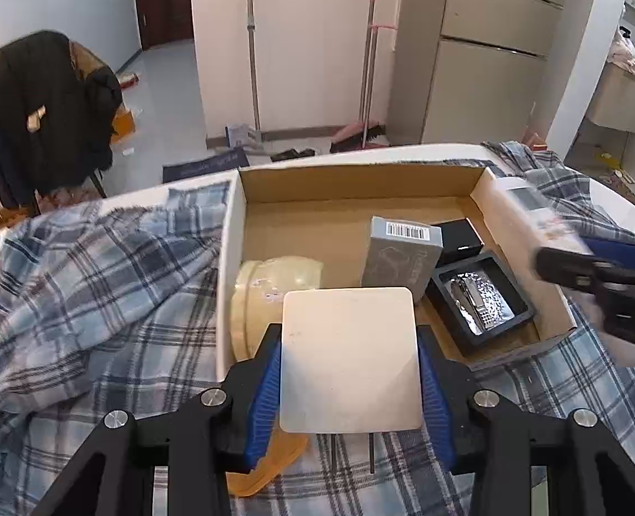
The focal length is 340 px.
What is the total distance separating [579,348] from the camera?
0.713ft

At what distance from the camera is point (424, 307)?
9.68 inches

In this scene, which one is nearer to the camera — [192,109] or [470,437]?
[470,437]

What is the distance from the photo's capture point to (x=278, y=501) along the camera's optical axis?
162 millimetres

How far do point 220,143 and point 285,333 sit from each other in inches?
69.07

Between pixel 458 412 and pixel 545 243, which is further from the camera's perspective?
pixel 545 243

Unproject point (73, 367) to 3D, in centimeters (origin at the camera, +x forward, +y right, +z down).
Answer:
(18.1, -16.8, 7.5)

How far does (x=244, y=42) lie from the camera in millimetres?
1271

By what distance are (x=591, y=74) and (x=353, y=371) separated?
1.875 metres

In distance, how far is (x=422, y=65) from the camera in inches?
44.86

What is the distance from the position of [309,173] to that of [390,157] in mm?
139

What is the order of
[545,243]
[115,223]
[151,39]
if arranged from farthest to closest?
[151,39], [115,223], [545,243]

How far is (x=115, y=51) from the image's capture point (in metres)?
2.534

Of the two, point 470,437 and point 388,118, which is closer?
point 470,437

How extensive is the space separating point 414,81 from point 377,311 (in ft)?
4.653

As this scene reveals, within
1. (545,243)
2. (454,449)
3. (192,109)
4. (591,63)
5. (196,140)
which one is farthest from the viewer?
(192,109)

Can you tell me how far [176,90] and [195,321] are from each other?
2602mm

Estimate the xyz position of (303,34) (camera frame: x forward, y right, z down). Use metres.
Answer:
(1.281, -0.086, -0.988)

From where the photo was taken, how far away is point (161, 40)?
3152 millimetres

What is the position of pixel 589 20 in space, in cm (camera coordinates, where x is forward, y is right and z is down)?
(85.4, 116.9, -104.7)

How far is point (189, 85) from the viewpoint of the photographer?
2.309m

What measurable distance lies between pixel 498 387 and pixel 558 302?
7.8 cm

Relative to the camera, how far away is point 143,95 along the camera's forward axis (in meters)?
2.243
